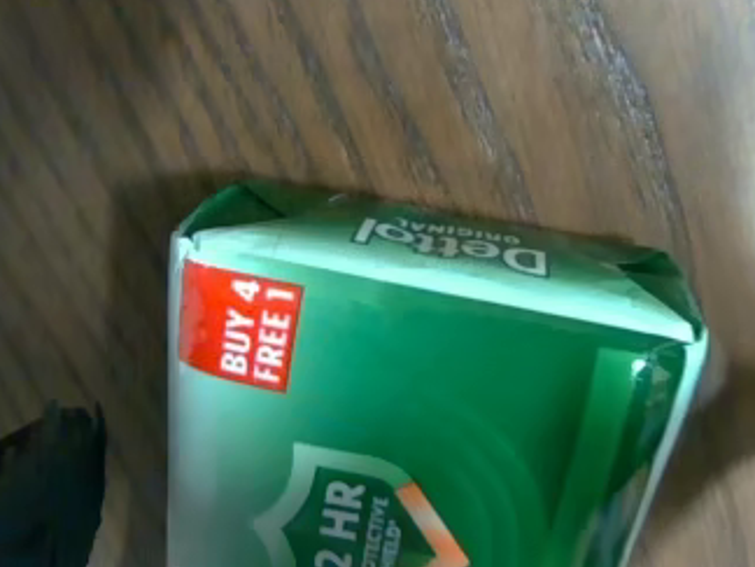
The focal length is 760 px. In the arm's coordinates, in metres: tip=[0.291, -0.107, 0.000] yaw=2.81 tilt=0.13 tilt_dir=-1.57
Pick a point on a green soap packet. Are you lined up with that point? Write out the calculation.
Green soap packet: pixel (439, 365)
Going straight down, the gripper lands at: (469, 477)
Offset right in the image ≈ -0.003 m
Offset up in the image ≈ 0.023 m
Image right, in the arm's axes = (cos(yaw), sin(yaw)) = (cos(2.81), sin(2.81)) = (-0.946, 0.326)
Image up, in the arm's axes = (-sin(yaw), cos(yaw)) = (-0.326, -0.946)
Move = offset right * image right + offset up * image up = -0.003 * (-0.946, 0.326) + 0.023 * (-0.326, -0.946) = (-0.005, -0.023) m
Target = tip + move = (0.291, -0.107) + (-0.005, -0.023) = (0.286, -0.130) m
Length of the move = sqrt((-0.005)^2 + (-0.023)^2) = 0.024 m
Lined up (within 0.02 m)? 0.024 >= 0.02, so no
